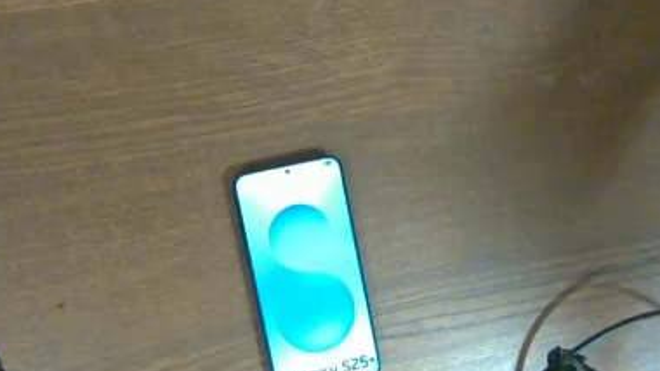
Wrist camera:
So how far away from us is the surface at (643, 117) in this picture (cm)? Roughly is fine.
That's 46 cm.
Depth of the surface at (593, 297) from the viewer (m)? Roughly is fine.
About 0.45 m.
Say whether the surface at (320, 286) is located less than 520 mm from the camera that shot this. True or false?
true
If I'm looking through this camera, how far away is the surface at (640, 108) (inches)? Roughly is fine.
18 in or so.
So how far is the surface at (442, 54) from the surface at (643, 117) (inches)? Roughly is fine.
Just about 7 in.
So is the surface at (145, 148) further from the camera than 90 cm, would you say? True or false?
false
